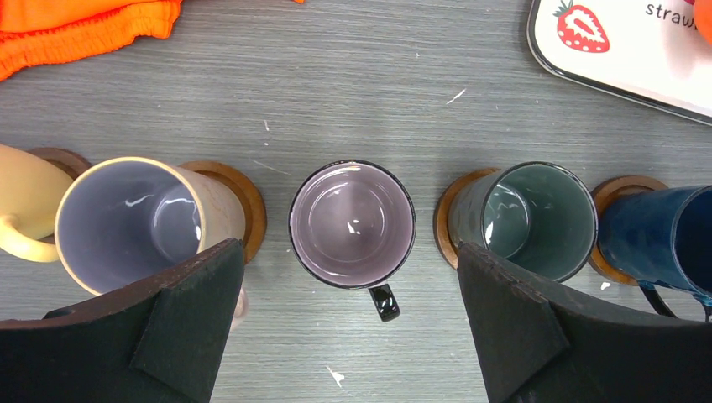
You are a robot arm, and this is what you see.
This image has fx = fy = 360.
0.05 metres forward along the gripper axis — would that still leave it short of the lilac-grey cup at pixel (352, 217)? Yes
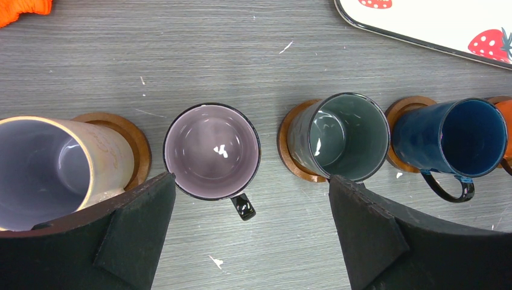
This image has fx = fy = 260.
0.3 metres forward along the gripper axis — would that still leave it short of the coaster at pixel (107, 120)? No
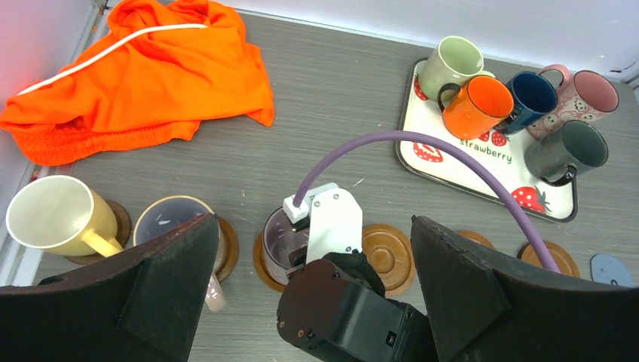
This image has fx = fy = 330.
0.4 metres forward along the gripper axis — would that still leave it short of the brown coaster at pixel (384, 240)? No
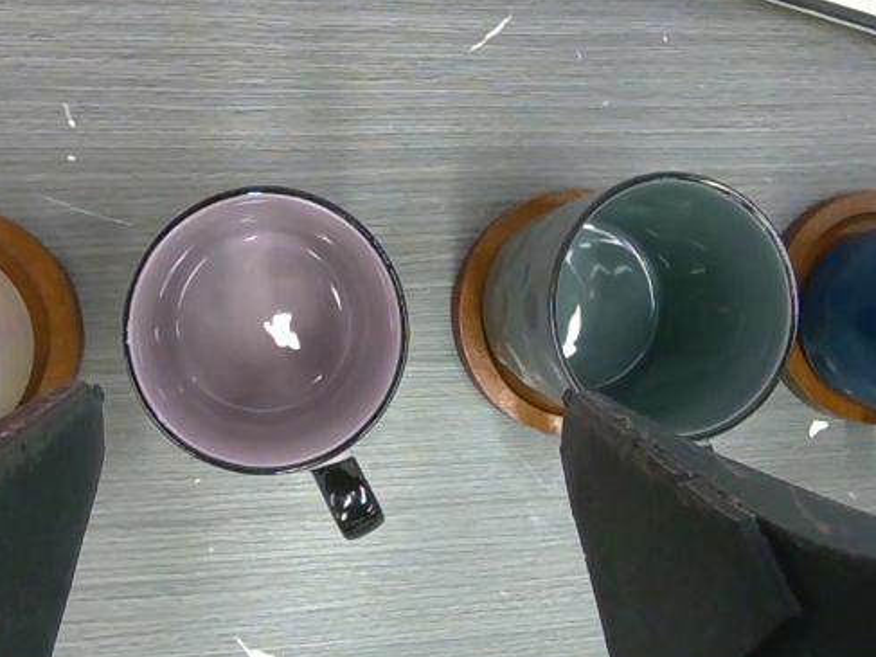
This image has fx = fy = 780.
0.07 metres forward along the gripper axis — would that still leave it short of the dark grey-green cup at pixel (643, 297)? Yes
